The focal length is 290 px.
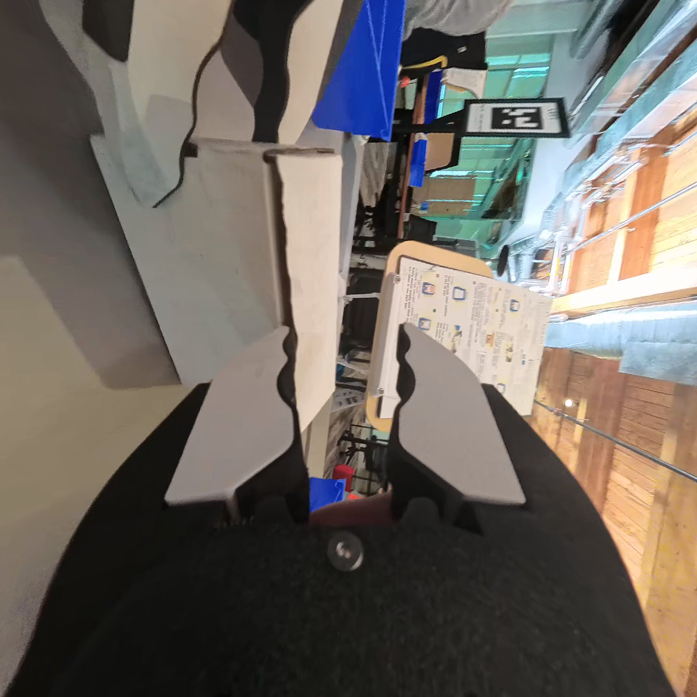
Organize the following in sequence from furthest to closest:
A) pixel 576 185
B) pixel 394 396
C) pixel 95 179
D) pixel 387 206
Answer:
pixel 576 185
pixel 387 206
pixel 394 396
pixel 95 179

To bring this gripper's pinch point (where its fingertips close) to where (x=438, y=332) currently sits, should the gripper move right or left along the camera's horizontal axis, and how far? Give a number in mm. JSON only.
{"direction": "right", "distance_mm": 168}

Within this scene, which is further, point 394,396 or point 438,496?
point 394,396

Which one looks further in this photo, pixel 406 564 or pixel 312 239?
pixel 312 239

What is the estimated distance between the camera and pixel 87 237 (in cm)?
14.7

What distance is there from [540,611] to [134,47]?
0.155 meters

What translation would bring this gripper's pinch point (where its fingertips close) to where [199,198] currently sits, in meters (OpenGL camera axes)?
(-0.058, 0.049, 0.029)

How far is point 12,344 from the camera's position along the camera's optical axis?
12.5cm

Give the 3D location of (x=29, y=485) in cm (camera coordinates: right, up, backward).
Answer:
(-14.9, -6.4, -13.7)

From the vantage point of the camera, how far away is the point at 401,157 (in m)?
2.389

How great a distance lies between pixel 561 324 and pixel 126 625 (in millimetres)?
4260

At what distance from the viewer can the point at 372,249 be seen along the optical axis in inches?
104.87

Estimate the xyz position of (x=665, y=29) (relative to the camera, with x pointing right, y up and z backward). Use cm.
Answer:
(300.9, 302.3, -277.5)

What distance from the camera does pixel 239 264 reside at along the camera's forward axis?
4.65 inches

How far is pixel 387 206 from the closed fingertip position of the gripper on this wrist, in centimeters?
268.9

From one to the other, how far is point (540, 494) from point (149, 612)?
0.237ft

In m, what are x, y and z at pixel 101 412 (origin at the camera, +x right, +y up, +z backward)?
(-0.140, -0.036, -0.166)

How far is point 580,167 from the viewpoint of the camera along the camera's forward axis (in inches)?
158.09

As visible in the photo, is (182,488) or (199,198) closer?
(182,488)

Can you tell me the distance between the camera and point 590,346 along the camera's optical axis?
282.7cm

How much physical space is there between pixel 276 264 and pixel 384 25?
0.468 meters

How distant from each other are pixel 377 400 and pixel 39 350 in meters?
0.439

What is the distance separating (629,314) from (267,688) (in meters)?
3.403

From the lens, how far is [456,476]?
0.213ft

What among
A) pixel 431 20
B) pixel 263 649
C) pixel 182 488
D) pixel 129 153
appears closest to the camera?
pixel 263 649

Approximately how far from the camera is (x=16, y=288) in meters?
0.123

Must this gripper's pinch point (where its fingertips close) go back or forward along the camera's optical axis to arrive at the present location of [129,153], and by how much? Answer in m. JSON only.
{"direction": "back", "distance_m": 0.040}
